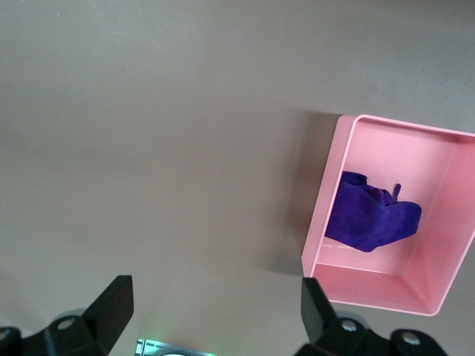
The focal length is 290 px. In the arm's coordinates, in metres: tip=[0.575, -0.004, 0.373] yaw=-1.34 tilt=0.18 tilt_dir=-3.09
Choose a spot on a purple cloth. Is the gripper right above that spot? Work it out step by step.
Purple cloth: pixel (368, 220)
Where the gripper would land: (237, 153)
Offset right in the image ≈ 0.234 m
Offset up in the image ≈ -0.115 m
Image right, in the arm's axes = (cos(yaw), sin(yaw)) = (cos(-1.34), sin(-1.34)) = (0.229, -0.973)
Image up, in the arm's axes = (-sin(yaw), cos(yaw)) = (0.973, 0.229)
Move = offset right · image right + offset up · image up = 0.234 · (0.229, -0.973) + (-0.115) · (0.973, 0.229) = (-0.058, -0.254) m
New position = tip + move = (0.575, -0.004) + (-0.058, -0.254) = (0.517, -0.258) m
Distance to move = √((-0.058)² + (-0.254)²) = 0.261 m
Lined up (within 0.02 m)? 0.261 ≥ 0.02, so no
